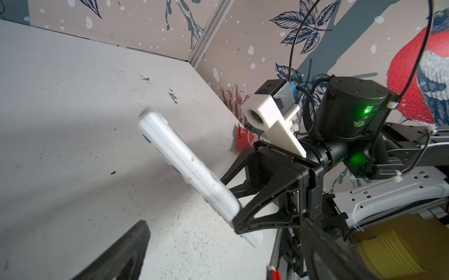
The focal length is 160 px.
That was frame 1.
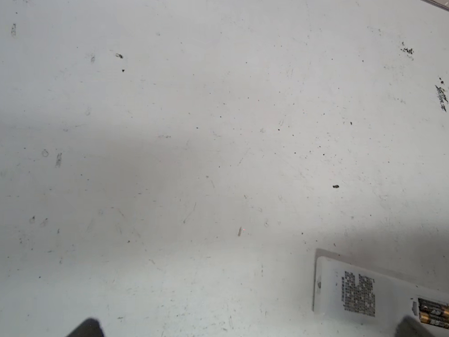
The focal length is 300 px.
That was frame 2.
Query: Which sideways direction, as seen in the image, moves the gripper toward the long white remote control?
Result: Right.
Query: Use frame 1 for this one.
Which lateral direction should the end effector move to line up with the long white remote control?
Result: Left.
